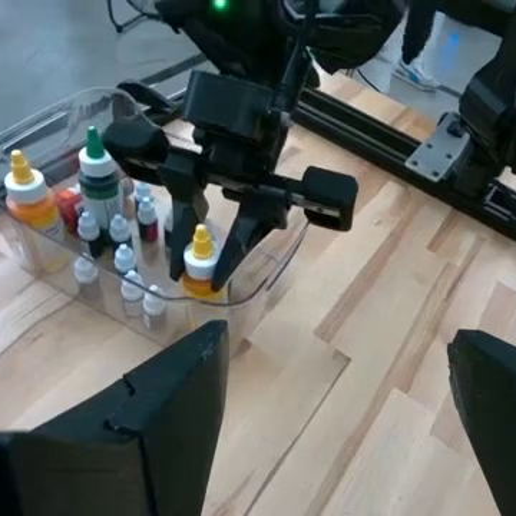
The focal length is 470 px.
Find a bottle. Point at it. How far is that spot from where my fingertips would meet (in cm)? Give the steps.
Where the fingertips would meet: at (345, 343), depth ≈ 11.0 cm
Bottle: at (99, 178), depth ≈ 39.9 cm
Forward = object depth − fingertip depth = 39.9 − 11.0 = 28.9 cm
Right of the fingertips ≈ -18.5 cm
Down from the fingertips ≈ -9.1 cm
Straight-line distance = √(forward² + right² + down²) = √(28.9² + (-18.5)² + (-9.1)²) = 35.5 cm
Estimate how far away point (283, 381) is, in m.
0.398
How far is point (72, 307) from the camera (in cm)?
40.5
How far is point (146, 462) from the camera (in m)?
0.061
